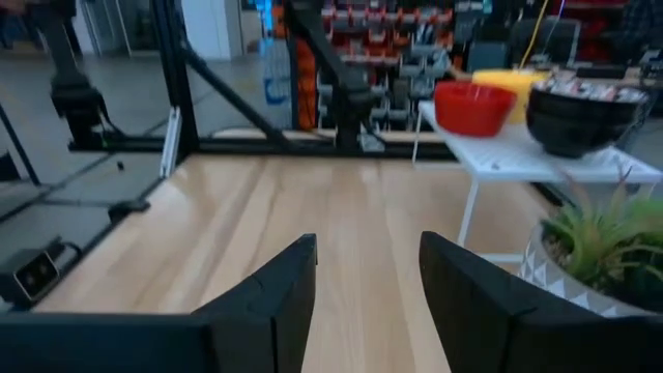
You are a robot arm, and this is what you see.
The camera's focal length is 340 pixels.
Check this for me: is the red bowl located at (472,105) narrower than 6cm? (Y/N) N
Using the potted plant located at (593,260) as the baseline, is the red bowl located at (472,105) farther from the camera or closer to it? farther
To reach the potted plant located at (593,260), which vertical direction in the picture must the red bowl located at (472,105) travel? down
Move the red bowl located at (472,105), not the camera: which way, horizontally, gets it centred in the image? left
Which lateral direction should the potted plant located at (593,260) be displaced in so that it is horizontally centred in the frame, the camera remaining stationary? left
